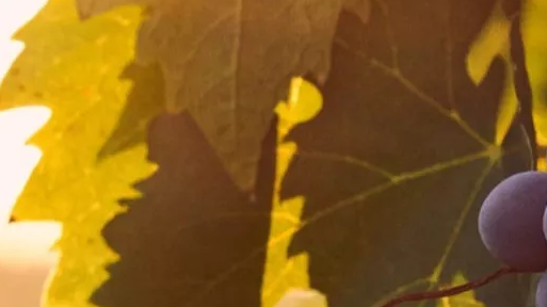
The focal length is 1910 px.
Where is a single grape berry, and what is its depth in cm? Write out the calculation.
Position in the image: (517, 221)
Opposite edges: (514, 268), (523, 172)
Size in the image = sqrt((523 - 514)^2 + (268 - 172)^2) = 96 px
Actual size: about 1.5 cm
Distance = focal length * actual size / size in the image = 1910 * 1.5 / 96 = 29.8 cm
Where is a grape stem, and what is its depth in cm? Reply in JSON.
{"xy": [443, 291], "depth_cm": 32.5}
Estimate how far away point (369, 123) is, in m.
0.408
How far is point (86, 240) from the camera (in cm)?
40.3
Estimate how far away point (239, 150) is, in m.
0.364
